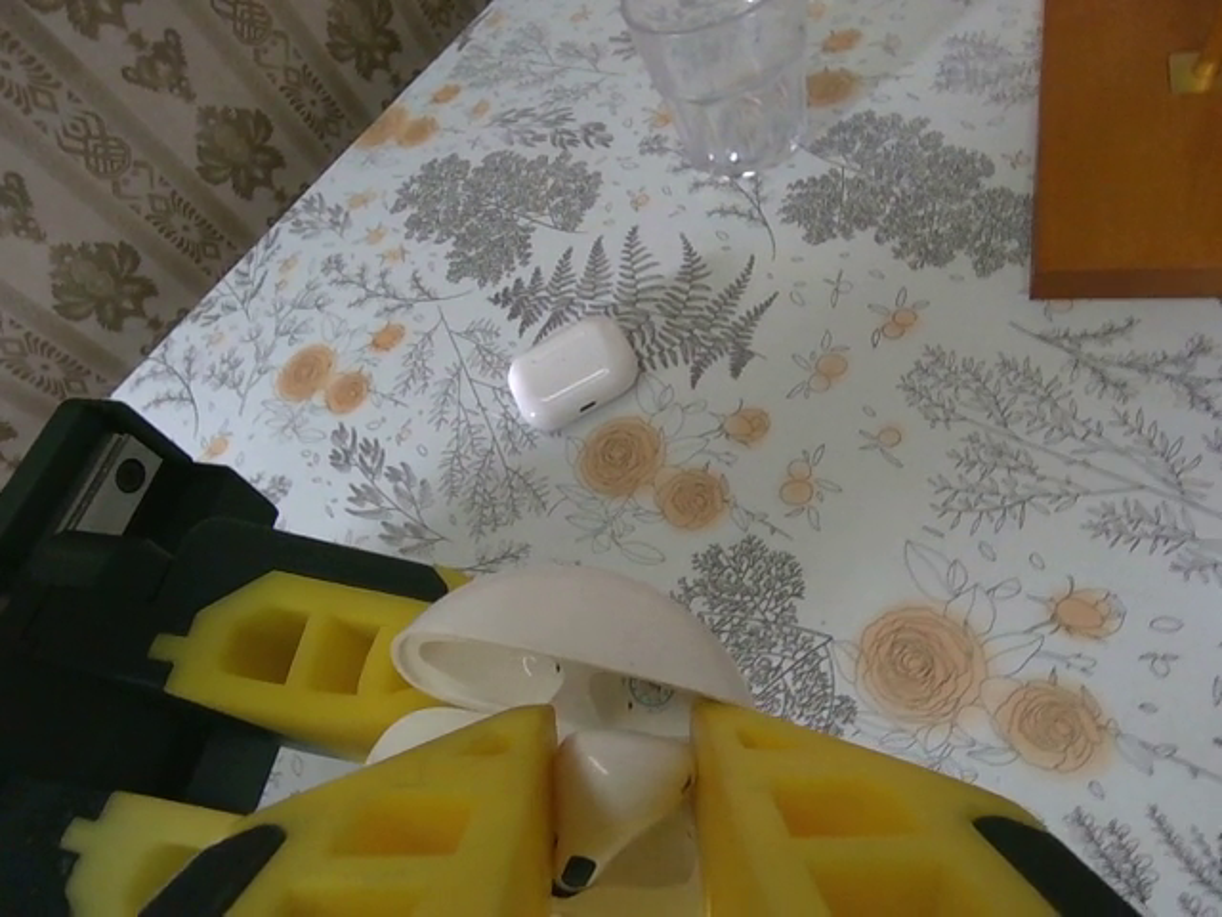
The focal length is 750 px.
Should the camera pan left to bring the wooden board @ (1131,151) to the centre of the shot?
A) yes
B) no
B) no
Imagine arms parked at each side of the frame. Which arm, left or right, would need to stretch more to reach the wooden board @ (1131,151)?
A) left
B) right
A) left
